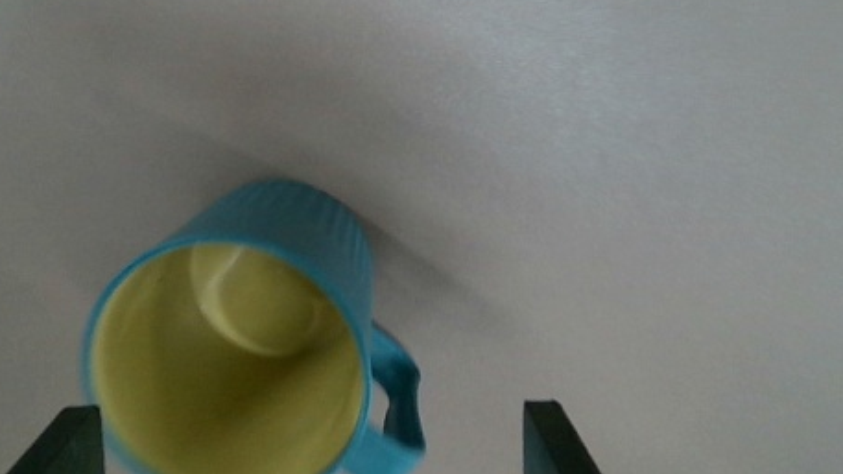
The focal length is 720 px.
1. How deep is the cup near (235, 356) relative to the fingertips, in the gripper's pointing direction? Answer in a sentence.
Ignoring sideways offset, the cup near (235, 356) is ahead of the fingertips along the gripper's pointing direction by 113 millimeters.
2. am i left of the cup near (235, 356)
no
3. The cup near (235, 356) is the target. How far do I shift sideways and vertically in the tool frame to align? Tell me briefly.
Go 37 millimeters to the left and 32 millimeters down.
